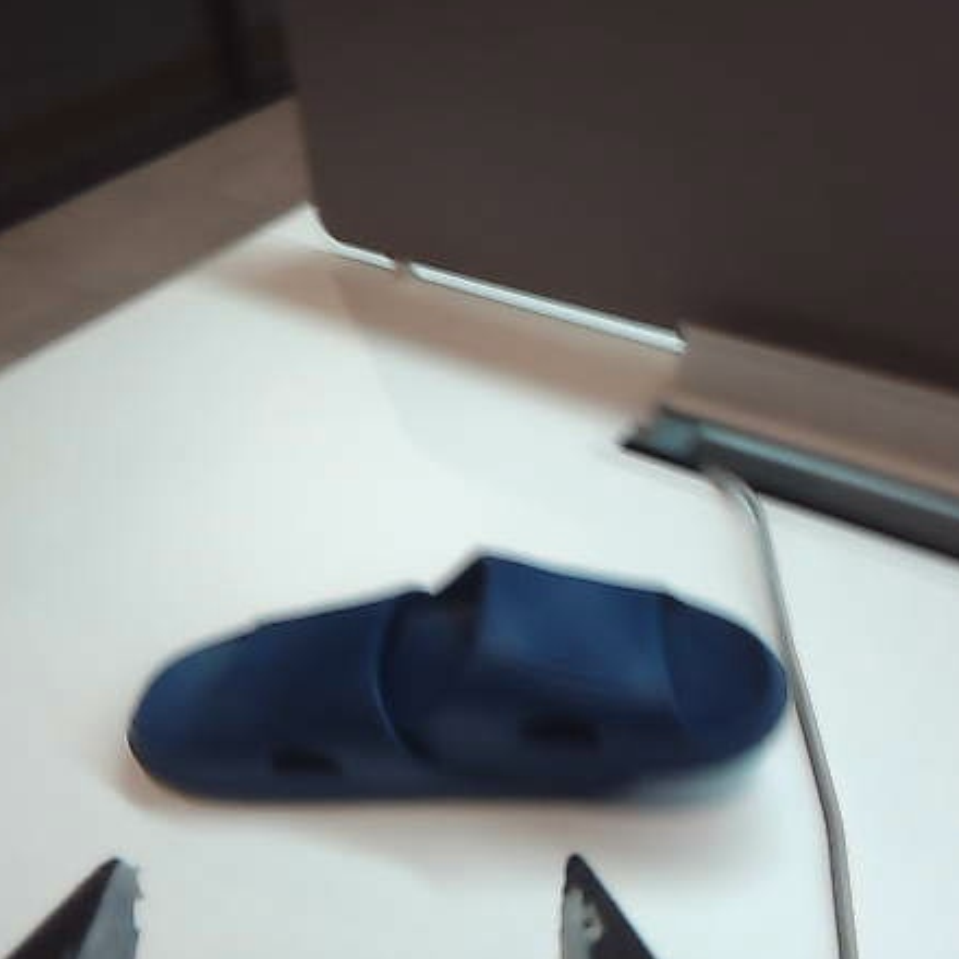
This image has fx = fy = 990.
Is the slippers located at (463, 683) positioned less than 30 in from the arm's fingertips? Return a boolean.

True

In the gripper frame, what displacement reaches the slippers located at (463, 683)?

Right 0.5 in / down 8.8 in / forward 10.7 in

